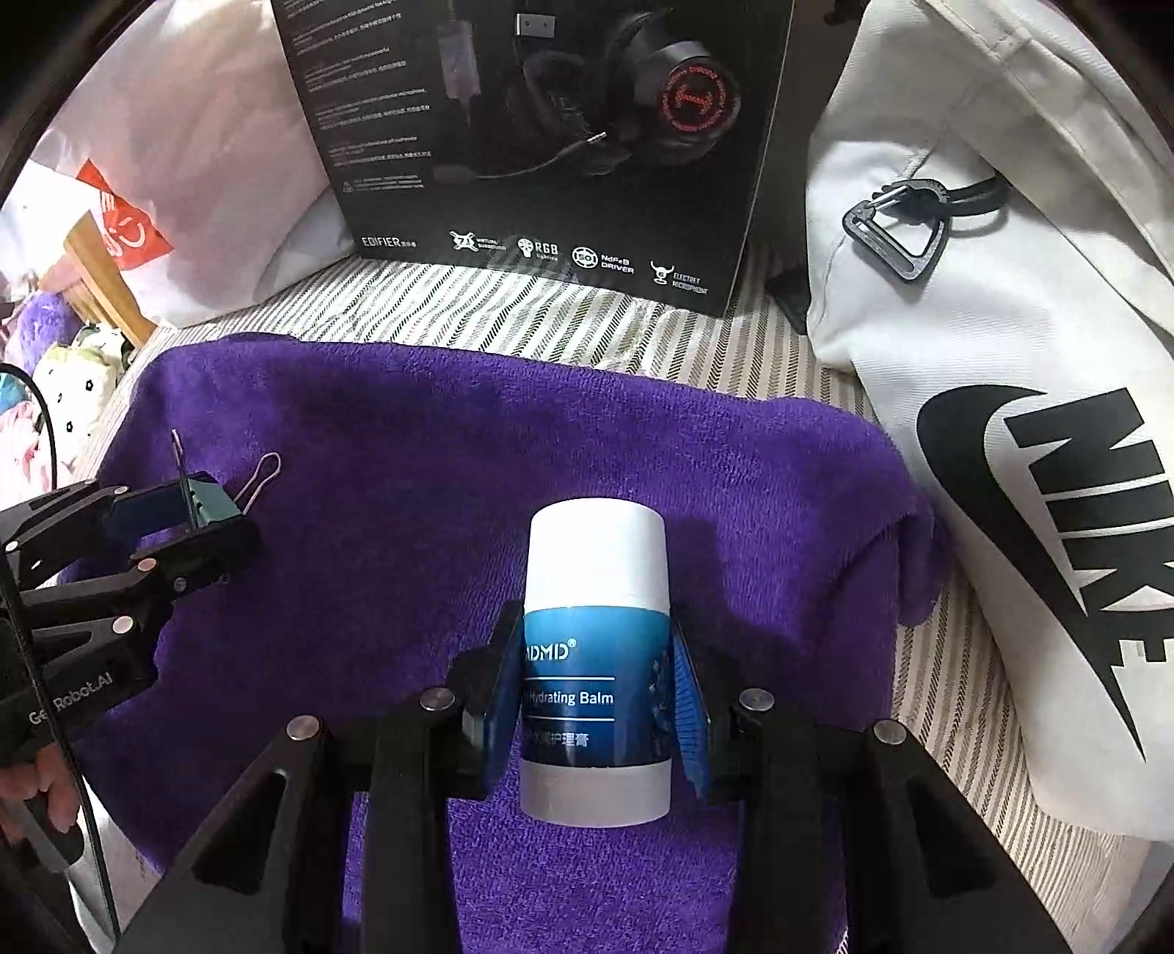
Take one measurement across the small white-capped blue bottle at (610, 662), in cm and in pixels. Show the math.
Actual size ≈ 3.2 cm
Edge pixels: (525, 661), (671, 664)
Size in the image = √((671 − 525)² + (664 − 661)²) = 146 px
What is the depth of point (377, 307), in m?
0.196
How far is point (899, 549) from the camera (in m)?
0.100
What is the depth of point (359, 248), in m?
0.206
